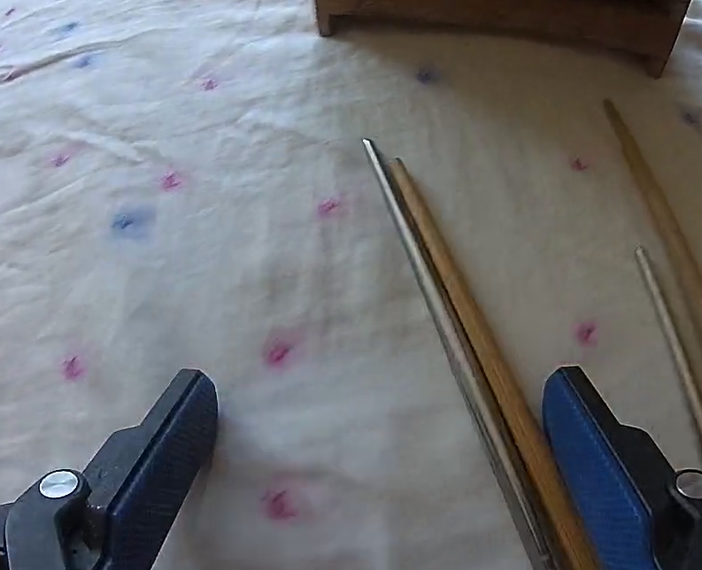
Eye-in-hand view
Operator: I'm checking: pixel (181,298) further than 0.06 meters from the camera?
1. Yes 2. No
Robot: 1
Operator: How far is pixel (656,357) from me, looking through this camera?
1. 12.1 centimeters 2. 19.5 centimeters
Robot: 1
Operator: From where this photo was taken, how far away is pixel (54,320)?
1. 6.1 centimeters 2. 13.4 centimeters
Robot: 2
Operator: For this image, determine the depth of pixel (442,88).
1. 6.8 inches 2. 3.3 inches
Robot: 1
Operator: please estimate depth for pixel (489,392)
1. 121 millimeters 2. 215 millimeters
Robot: 1
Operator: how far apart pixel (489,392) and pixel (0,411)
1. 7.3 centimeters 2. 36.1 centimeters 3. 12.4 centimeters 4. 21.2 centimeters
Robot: 3
